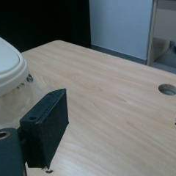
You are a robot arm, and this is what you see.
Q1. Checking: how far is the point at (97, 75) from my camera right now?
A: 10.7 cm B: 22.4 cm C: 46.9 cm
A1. C

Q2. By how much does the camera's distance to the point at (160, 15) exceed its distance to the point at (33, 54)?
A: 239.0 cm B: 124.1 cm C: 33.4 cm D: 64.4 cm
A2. D

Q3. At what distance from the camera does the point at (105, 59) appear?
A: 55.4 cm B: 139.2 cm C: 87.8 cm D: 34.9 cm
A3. A

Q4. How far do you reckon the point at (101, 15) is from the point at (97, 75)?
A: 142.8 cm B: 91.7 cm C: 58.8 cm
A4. A

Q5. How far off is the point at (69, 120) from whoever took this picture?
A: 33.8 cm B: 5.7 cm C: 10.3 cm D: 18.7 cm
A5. A

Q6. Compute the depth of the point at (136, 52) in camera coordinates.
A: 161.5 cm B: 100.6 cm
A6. A

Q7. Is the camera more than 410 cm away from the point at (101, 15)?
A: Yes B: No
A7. B

